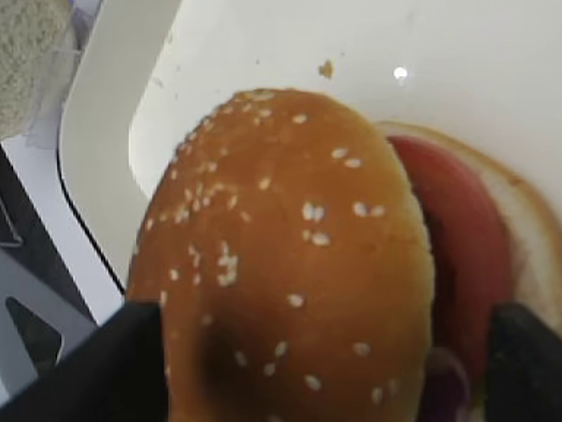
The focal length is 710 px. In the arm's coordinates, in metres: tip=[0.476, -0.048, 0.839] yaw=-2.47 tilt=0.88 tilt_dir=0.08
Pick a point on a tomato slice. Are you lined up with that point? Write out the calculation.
Tomato slice: at (455, 229)
Where the gripper would land if lowered vertically: (326, 359)
Error right in the picture ≈ -0.002 m
Error up in the picture ≈ 0.020 m
Picture right, in the arm's axes = (cos(yaw), sin(yaw)) = (cos(-2.47), sin(-2.47)) = (-0.783, -0.622)
Picture up, in the arm's axes = (-sin(yaw), cos(yaw)) = (0.622, -0.783)
Move = error right × picture right + error up × picture up = -0.002 × (-0.783, -0.622) + 0.020 × (0.622, -0.783) = (0.014, -0.014) m
Goal = tip + move = (0.476, -0.048) + (0.014, -0.014) = (0.490, -0.062) m
Distance to move = √(0.014² + (-0.014)²) = 0.01980 m
Lined up (within 0.02 m)? 0.01980 < 0.02, so yes
